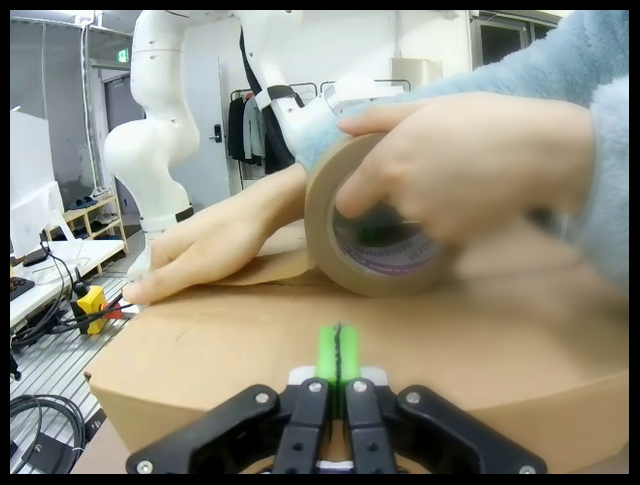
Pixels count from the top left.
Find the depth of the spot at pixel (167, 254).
approximately 24.2 centimetres
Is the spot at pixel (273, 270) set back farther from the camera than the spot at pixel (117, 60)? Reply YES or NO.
NO
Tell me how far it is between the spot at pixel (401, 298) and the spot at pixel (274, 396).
approximately 13.4 centimetres
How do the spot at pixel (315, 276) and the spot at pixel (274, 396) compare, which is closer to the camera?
the spot at pixel (274, 396)
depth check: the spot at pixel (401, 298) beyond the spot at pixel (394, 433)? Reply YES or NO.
YES
